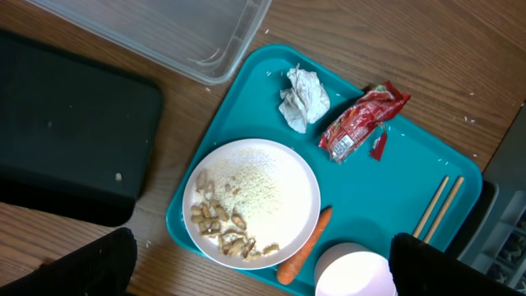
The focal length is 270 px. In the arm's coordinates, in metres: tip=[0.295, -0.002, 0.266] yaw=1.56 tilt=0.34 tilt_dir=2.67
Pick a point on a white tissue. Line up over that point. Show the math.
White tissue: pixel (306, 105)
Where the gripper would land: (232, 144)
Offset right in the image ≈ 0.088 m
Offset up in the image ≈ 0.049 m
Image right, in the arm's axes = (cos(yaw), sin(yaw)) = (cos(1.56), sin(1.56)) = (0.011, 1.000)
Image up, in the arm's axes = (-sin(yaw), cos(yaw)) = (-1.000, 0.011)
Move = offset right × image right + offset up × image up = 0.088 × (0.011, 1.000) + 0.049 × (-1.000, 0.011) = (-0.048, 0.089) m
Target = tip + move = (0.295, -0.002) + (-0.048, 0.089) = (0.247, 0.087) m
Distance to move = √((-0.048)² + 0.089²) = 0.101 m
Lined up before moving (within 0.02 m)? 0.101 ≥ 0.02, so no
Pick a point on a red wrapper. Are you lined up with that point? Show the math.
Red wrapper: pixel (375, 109)
Where the gripper would land: (232, 144)
Offset right in the image ≈ 0.188 m
Offset up in the image ≈ 0.045 m
Image right, in the arm's axes = (cos(yaw), sin(yaw)) = (cos(1.56), sin(1.56)) = (0.011, 1.000)
Image up, in the arm's axes = (-sin(yaw), cos(yaw)) = (-1.000, 0.011)
Move = offset right × image right + offset up × image up = 0.188 × (0.011, 1.000) + 0.045 × (-1.000, 0.011) = (-0.043, 0.188) m
Target = tip + move = (0.295, -0.002) + (-0.043, 0.188) = (0.252, 0.186) m
Distance to move = √((-0.043)² + 0.188²) = 0.193 m
Lined up (within 0.02 m)? 0.193 ≥ 0.02, so no
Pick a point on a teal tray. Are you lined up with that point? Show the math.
Teal tray: pixel (376, 192)
Where the gripper would land: (232, 144)
Offset right in the image ≈ 0.215 m
Offset up in the image ≈ -0.079 m
Image right, in the arm's axes = (cos(yaw), sin(yaw)) = (cos(1.56), sin(1.56)) = (0.011, 1.000)
Image up, in the arm's axes = (-sin(yaw), cos(yaw)) = (-1.000, 0.011)
Move = offset right × image right + offset up × image up = 0.215 × (0.011, 1.000) + (-0.079) × (-1.000, 0.011) = (0.081, 0.214) m
Target = tip + move = (0.295, -0.002) + (0.081, 0.214) = (0.376, 0.212) m
Distance to move = √(0.081² + 0.214²) = 0.229 m
Lined up (within 0.02 m)? 0.229 ≥ 0.02, so no
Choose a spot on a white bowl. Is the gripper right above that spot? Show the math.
White bowl: pixel (297, 168)
Where the gripper would land: (232, 144)
Offset right in the image ≈ 0.086 m
Offset up in the image ≈ -0.035 m
Image right, in the arm's axes = (cos(yaw), sin(yaw)) = (cos(1.56), sin(1.56)) = (0.011, 1.000)
Image up, in the arm's axes = (-sin(yaw), cos(yaw)) = (-1.000, 0.011)
Move = offset right × image right + offset up × image up = 0.086 × (0.011, 1.000) + (-0.035) × (-1.000, 0.011) = (0.036, 0.086) m
Target = tip + move = (0.295, -0.002) + (0.036, 0.086) = (0.331, 0.084) m
Distance to move = √(0.036² + 0.086²) = 0.093 m
Lined up (within 0.02 m)? 0.093 ≥ 0.02, so no
